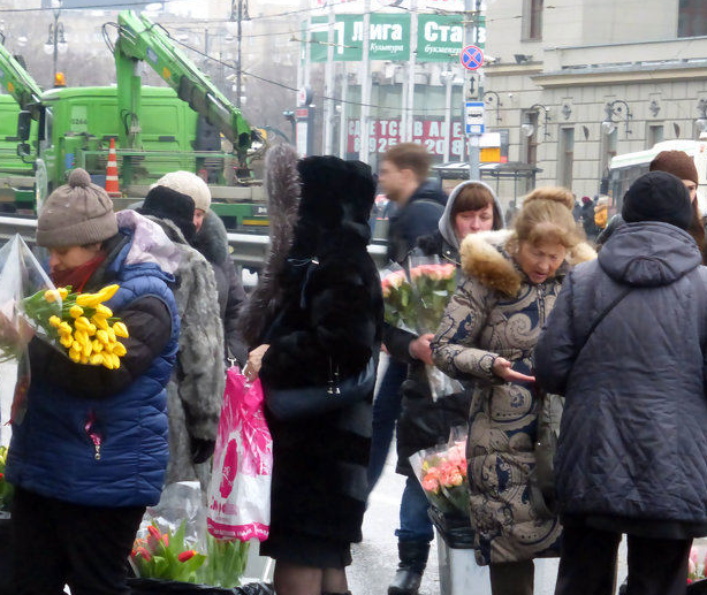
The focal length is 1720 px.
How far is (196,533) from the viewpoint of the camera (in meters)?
6.03

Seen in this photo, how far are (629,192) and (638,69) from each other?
4824 cm

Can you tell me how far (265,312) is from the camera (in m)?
4.98

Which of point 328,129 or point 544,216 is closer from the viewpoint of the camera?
point 544,216

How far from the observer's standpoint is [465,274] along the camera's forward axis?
603 cm

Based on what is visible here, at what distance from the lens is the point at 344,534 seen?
16.2 feet

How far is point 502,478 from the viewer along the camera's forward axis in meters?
5.83

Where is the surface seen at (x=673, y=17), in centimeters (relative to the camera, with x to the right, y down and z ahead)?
(1135, -994, 6105)

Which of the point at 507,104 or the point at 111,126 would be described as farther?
the point at 507,104

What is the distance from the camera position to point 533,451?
19.2 feet

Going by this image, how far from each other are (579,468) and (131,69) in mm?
25353

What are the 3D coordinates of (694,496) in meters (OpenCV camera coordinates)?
(1.02, 0.60, 5.10)

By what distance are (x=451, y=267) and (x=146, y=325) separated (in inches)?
84.3

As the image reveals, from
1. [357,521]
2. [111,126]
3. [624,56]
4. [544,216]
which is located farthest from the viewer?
[624,56]

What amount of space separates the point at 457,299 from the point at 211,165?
23.7m

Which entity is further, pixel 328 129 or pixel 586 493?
pixel 328 129

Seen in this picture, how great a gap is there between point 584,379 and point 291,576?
3.60ft

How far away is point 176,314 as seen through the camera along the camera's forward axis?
536cm

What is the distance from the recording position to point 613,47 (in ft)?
179

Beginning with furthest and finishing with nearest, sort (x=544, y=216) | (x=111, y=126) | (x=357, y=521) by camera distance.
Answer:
(x=111, y=126) → (x=544, y=216) → (x=357, y=521)

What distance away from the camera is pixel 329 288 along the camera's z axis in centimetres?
487

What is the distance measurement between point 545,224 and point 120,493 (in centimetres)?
175

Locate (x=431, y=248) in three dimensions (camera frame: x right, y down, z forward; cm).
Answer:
(33, -21, 738)
